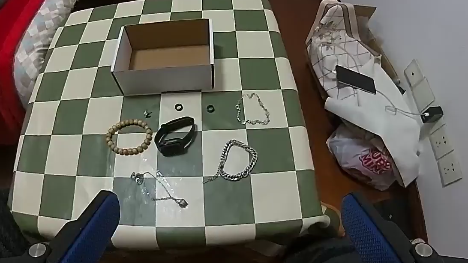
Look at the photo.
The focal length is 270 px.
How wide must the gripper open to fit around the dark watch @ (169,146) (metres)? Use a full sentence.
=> The dark watch @ (169,146) measures 0.073 m across.
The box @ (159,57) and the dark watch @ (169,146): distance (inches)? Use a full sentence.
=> The estimated distance from the dark watch @ (169,146) to the box @ (159,57) is 8.2 in.
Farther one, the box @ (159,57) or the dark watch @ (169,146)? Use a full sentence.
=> Of the box @ (159,57) and the dark watch @ (169,146), the one sitting further away is the box.
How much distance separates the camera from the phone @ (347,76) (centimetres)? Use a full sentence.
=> The range from the camera to the phone @ (347,76) is 81.8 cm.
